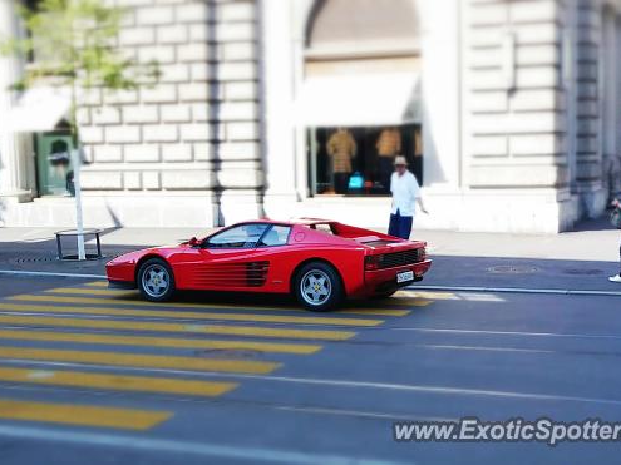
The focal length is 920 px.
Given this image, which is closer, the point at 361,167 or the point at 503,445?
the point at 503,445

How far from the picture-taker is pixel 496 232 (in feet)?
70.5

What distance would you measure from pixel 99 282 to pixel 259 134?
9.03m

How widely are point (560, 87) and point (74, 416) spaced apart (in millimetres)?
16881

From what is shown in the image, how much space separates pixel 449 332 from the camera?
34.4 ft

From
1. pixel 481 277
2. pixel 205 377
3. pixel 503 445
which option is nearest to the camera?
pixel 503 445

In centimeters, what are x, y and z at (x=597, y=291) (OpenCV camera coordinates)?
(419, 86, 1349)

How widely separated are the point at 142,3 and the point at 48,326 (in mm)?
14600

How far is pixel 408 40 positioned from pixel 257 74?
3.92 m

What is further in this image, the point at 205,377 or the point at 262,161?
the point at 262,161

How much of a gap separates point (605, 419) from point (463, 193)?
601 inches

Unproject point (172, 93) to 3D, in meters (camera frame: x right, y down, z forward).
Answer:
(-3.57, -3.60, 23.72)

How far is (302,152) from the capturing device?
23.8 metres

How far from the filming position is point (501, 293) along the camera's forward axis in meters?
13.5

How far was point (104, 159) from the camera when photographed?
80.4 ft

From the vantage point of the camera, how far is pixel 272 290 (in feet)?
40.7

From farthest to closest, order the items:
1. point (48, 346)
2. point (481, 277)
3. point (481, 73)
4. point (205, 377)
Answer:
point (481, 73), point (481, 277), point (48, 346), point (205, 377)

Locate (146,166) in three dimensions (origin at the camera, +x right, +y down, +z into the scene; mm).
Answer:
(-4320, -1748, 24102)

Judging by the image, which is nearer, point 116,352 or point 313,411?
point 313,411

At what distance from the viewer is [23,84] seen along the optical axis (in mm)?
22026

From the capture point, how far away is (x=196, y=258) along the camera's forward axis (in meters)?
12.9

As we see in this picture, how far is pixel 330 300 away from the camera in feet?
39.3

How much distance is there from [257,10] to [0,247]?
8740 millimetres
